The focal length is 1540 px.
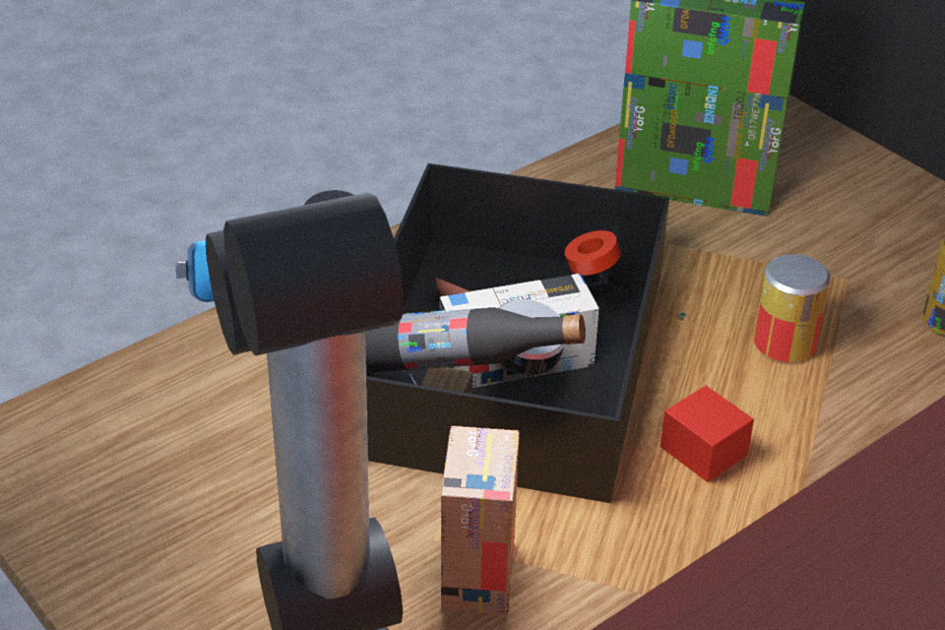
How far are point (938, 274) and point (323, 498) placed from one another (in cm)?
90.5

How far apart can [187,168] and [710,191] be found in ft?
5.663

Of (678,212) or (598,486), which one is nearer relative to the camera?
(598,486)

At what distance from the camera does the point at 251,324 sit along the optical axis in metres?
1.072

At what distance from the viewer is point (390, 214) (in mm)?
3329

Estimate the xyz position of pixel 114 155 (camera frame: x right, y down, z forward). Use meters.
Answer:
(-0.813, -0.363, 3.491)

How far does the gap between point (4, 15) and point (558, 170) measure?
93.44 inches

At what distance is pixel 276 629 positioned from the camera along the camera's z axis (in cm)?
133.9

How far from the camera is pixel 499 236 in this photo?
76.28 inches

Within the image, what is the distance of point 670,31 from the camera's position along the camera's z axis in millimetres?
1892

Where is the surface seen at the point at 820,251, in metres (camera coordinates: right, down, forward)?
(0.445, -0.081, 1.966)

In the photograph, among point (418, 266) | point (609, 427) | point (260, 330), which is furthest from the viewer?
point (418, 266)

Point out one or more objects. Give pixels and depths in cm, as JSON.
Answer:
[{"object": "bottle", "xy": [466, 338], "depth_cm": 159.1}, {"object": "box", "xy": [478, 520], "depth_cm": 142.4}]

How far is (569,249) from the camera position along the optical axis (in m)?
1.792

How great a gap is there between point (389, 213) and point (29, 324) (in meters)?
0.793

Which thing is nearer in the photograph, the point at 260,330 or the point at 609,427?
the point at 260,330

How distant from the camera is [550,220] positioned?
1903mm

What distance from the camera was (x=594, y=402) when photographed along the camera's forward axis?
5.708ft
